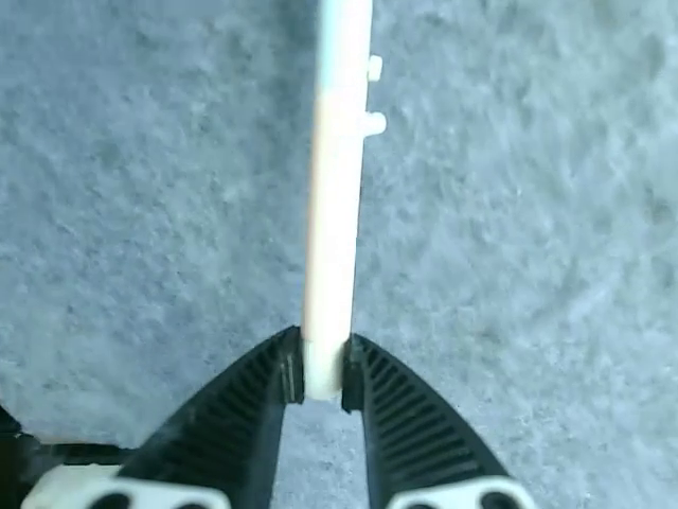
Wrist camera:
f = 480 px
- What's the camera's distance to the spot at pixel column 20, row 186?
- roughly 6.0 inches
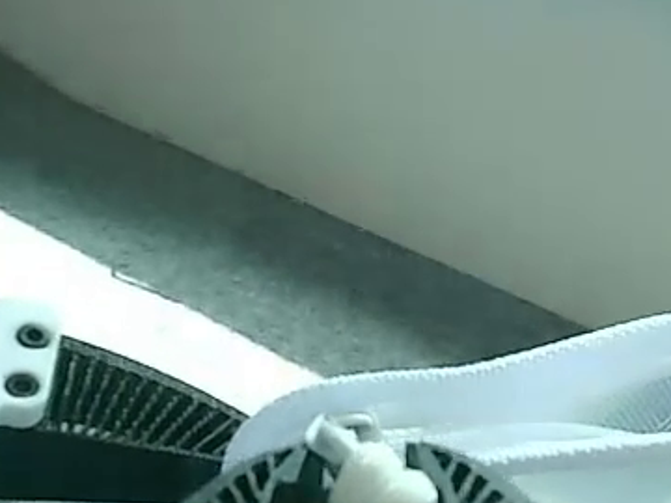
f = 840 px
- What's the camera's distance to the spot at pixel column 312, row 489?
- roughly 4.7 inches
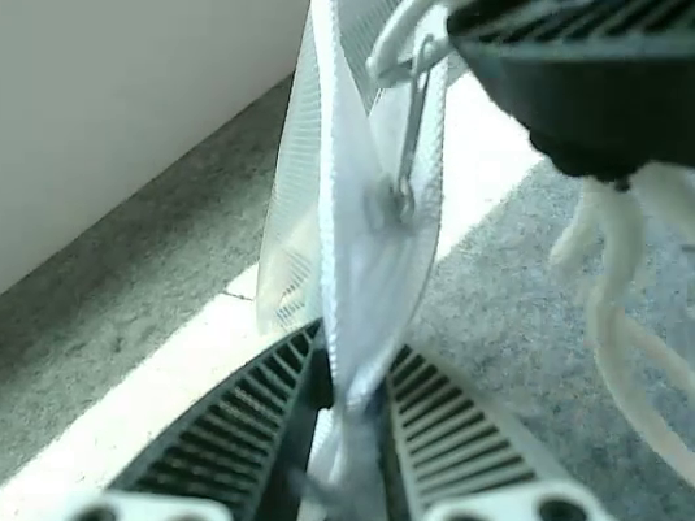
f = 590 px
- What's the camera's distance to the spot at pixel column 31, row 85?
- roughly 15.5 inches
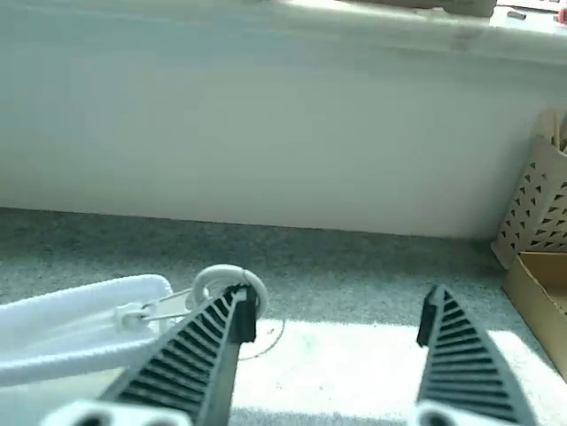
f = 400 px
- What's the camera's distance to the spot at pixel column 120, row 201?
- roughly 19.6 inches
